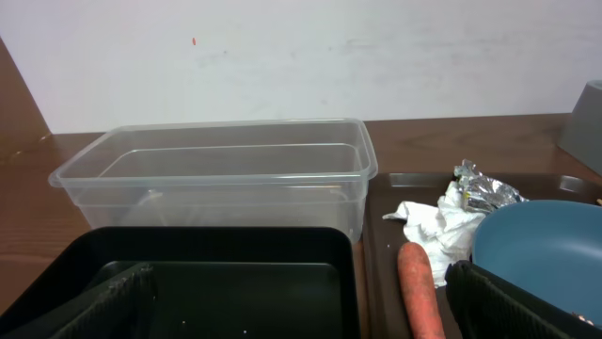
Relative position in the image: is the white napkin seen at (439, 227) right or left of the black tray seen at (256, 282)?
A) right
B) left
A
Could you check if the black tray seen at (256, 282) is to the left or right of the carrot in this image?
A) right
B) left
B
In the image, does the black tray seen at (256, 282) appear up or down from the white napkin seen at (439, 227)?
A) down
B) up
A
